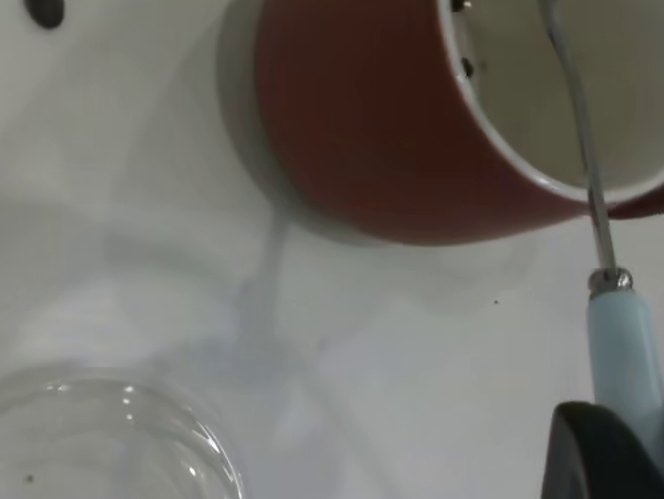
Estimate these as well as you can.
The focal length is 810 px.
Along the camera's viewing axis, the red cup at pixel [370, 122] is 179 millimetres out.
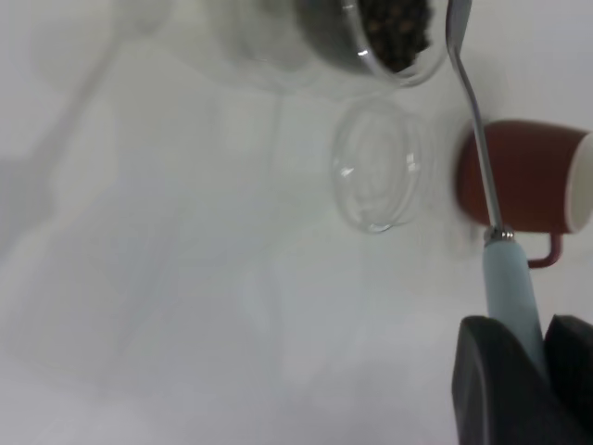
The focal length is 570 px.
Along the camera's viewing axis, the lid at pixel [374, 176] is 387 millimetres out.
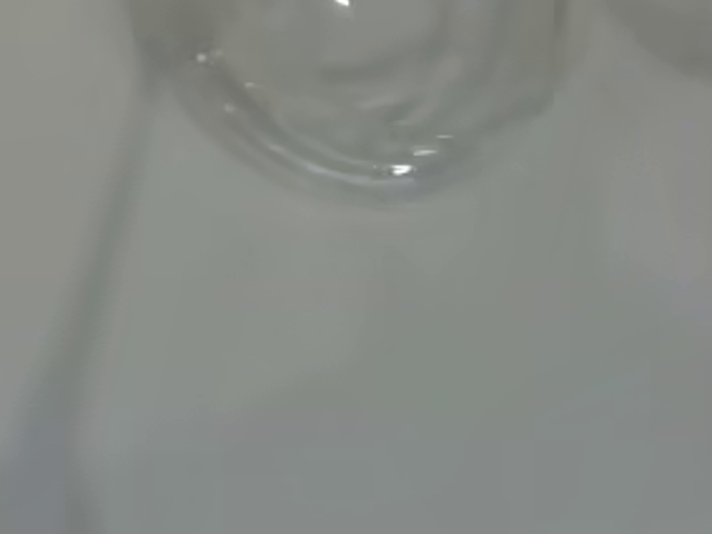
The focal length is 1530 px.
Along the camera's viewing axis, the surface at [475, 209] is 294 millimetres out.
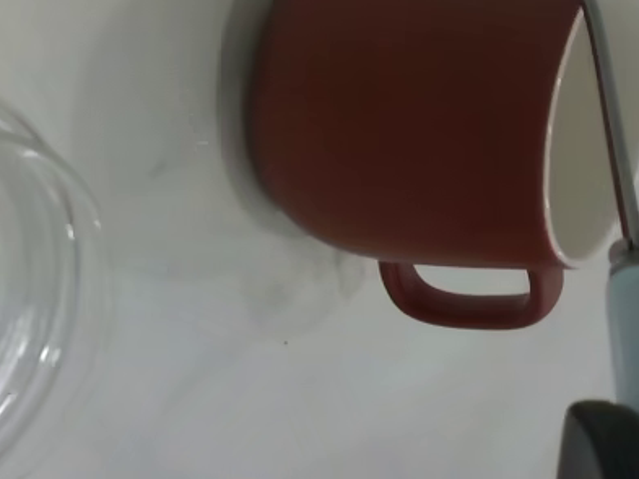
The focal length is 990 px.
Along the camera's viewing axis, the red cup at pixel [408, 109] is 241 millimetres out.
